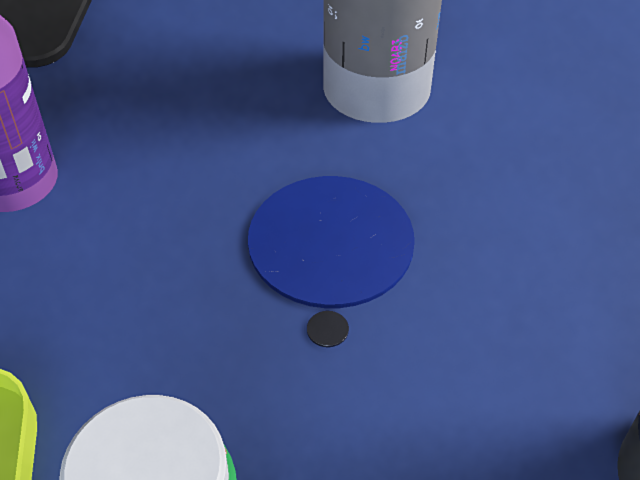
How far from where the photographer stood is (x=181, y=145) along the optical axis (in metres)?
0.619

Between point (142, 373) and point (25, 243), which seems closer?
point (142, 373)

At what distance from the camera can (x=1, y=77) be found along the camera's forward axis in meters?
0.512

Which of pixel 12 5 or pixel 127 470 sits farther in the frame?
pixel 12 5

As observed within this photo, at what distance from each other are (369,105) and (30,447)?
305 millimetres

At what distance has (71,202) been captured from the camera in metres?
0.587

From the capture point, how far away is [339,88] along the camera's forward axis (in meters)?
0.625

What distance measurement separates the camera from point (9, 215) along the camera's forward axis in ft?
1.902

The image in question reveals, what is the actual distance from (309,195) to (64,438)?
0.685ft

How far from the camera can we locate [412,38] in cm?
58.4

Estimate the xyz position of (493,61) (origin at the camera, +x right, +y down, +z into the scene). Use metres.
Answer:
(0.126, -0.129, 0.674)

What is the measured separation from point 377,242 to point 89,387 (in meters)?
0.187

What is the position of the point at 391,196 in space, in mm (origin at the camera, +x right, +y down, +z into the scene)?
(45, -27, 585)

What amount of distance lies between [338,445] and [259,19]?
35.8 centimetres

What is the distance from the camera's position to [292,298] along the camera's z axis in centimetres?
53.7

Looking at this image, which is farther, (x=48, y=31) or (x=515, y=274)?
(x=48, y=31)

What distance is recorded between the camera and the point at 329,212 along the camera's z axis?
57.6 centimetres
